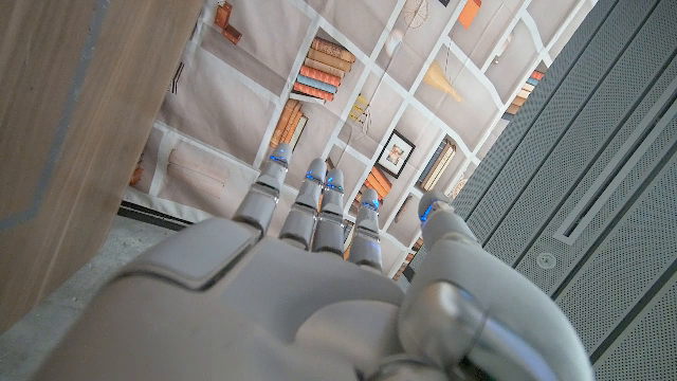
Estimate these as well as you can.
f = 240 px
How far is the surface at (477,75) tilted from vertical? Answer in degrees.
1°
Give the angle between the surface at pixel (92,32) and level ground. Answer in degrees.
0°
